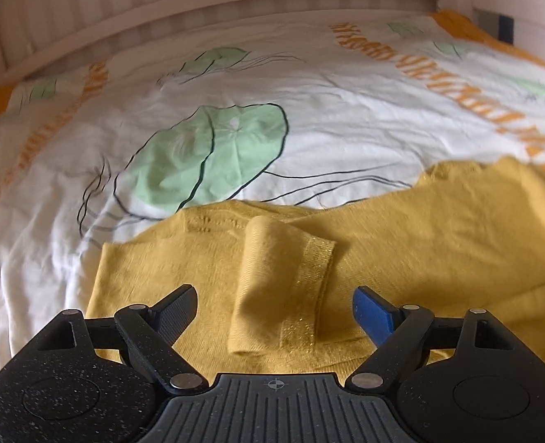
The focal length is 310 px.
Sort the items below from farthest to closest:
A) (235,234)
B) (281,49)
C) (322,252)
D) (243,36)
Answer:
(243,36)
(281,49)
(235,234)
(322,252)

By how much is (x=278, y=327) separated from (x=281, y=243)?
5.5cm

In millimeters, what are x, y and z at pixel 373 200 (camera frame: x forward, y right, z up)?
(224, 76, 16)

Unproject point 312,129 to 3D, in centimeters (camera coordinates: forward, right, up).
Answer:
(34.2, 4.6, 10.6)

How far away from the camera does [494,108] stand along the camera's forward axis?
35.2 cm

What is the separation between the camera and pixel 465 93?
40.3 centimetres

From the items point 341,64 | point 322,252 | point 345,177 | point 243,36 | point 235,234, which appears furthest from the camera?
point 243,36

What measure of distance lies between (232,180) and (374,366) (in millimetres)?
264

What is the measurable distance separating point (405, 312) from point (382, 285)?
76 mm

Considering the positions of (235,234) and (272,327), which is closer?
(272,327)

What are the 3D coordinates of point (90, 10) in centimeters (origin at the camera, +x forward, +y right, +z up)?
(76.8, -66.5, 76.6)

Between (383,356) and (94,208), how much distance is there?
34.2 cm

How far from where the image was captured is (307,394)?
5.7 cm

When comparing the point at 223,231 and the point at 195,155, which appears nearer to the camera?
the point at 223,231

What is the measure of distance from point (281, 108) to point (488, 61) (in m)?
0.565

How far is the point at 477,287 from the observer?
0.152 m

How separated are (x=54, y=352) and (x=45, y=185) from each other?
1.416ft

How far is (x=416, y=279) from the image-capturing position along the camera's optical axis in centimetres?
16.7

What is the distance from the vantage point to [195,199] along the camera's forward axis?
301 mm

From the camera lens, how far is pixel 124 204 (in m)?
0.313

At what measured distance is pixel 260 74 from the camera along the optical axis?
57.6 centimetres

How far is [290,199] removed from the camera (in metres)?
0.266

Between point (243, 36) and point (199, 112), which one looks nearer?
point (199, 112)
